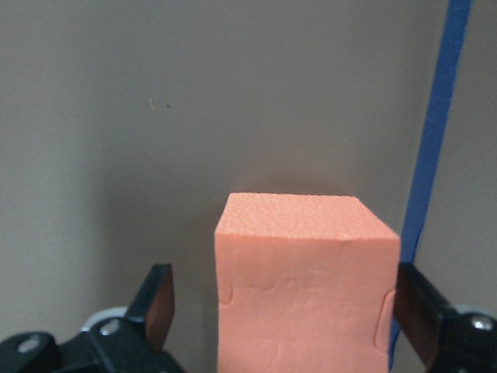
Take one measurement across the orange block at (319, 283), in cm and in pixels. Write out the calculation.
True size ≈ 5.8 cm
Edge pixels: (217, 283), (394, 283)
Size in the image = 394 - 217 = 177 px
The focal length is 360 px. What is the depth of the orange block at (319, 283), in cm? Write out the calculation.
Distance = focal length × true size / size in the image = 360 × 5.8 / 177 = 11.8 cm
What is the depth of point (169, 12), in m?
0.160
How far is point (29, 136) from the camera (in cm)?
17.4
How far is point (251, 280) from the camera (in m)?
0.118
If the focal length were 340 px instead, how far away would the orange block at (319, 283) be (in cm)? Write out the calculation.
Distance = focal length × true size / size in the image = 340 × 5.8 / 177 = 11.1 cm
